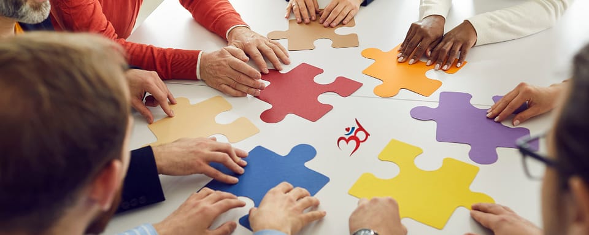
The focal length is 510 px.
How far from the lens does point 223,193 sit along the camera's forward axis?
3.69ft

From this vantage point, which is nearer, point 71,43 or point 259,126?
point 71,43

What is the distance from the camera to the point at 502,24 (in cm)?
159

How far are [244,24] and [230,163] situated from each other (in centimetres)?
67

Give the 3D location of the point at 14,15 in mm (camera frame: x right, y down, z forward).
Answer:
(-769, -280, 1390)

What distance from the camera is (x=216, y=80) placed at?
4.95 feet

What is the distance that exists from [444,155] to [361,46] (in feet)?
1.82

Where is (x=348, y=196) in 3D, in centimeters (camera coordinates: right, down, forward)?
(12, 17, 113)

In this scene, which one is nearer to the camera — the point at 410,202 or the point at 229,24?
the point at 410,202

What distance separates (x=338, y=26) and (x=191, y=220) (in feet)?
3.09

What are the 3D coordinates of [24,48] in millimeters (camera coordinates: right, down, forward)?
(-356, -91, 667)

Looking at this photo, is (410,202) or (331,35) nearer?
(410,202)

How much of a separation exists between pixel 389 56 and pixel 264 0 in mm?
624

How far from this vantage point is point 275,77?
1.54m

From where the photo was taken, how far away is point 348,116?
4.43 feet

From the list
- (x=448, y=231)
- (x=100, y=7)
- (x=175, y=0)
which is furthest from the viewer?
(x=175, y=0)

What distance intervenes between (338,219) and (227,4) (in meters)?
1.03

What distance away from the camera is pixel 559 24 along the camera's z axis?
1.64 m

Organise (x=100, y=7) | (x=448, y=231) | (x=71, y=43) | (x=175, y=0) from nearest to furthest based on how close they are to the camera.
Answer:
(x=71, y=43) → (x=448, y=231) → (x=100, y=7) → (x=175, y=0)

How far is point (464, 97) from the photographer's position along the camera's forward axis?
1381mm

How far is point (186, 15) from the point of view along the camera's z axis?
6.15 ft

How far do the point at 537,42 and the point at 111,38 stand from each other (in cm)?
133

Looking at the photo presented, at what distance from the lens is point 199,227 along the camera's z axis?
41.6 inches
